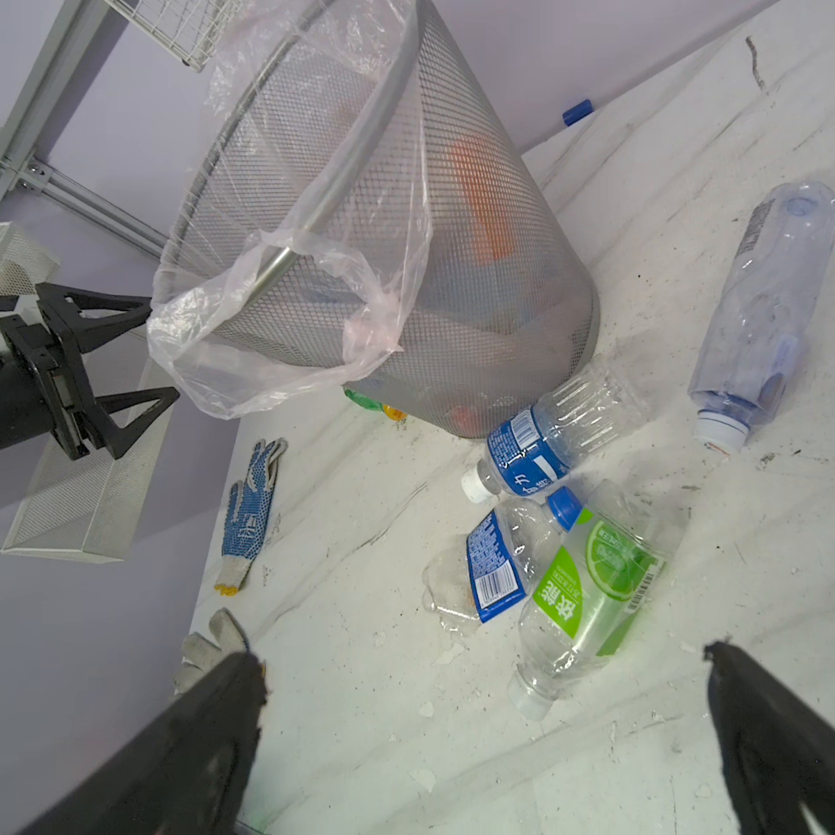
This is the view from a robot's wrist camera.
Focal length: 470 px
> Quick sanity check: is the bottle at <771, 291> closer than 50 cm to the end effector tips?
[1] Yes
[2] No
1
